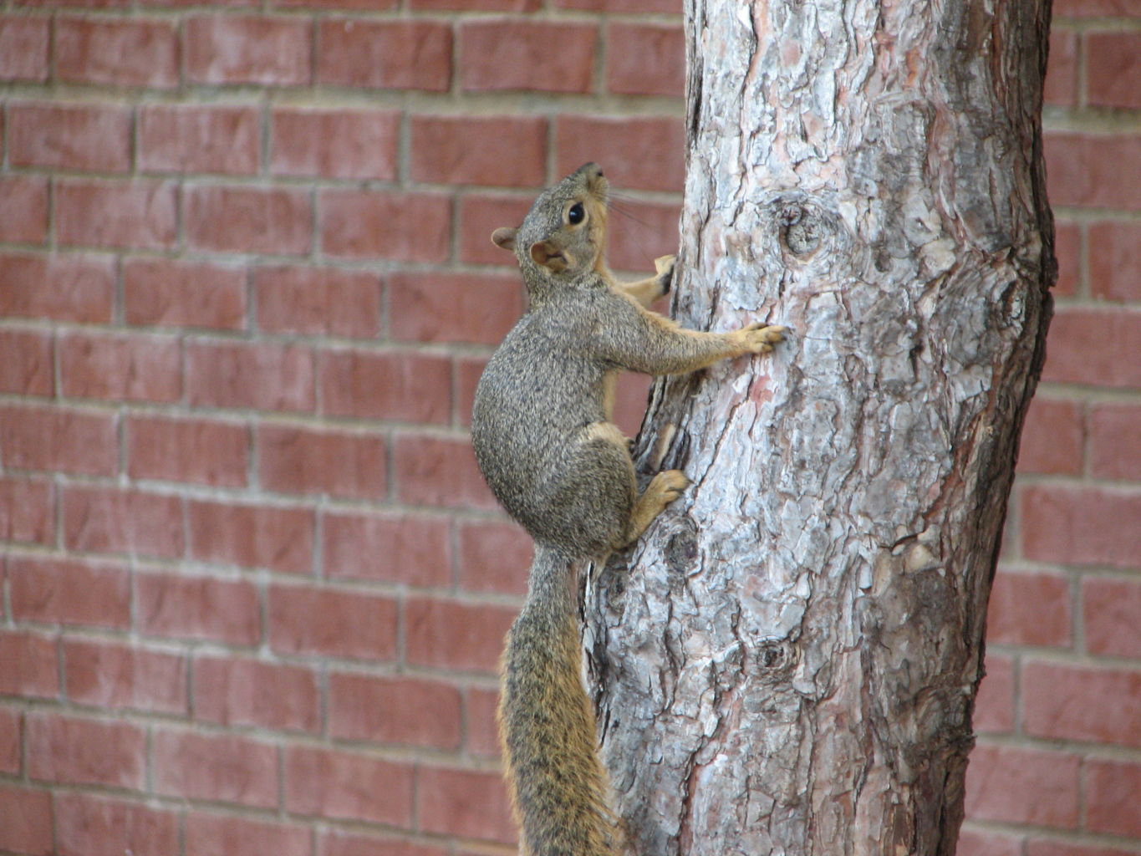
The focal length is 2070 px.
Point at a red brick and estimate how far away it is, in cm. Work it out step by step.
Pixel: (527, 55)
Opposite edges: (460, 53), (593, 57)
Apparent span = √((593 − 460)² + (57 − 53)²) = 133 px
Real span ≈ 19.5 cm
Depth = focal length × real span / apparent span = 2070 × 19.5 / 133 = 303.5 cm
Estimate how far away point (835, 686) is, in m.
2.156
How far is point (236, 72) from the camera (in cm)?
316.6
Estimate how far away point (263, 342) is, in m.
3.201
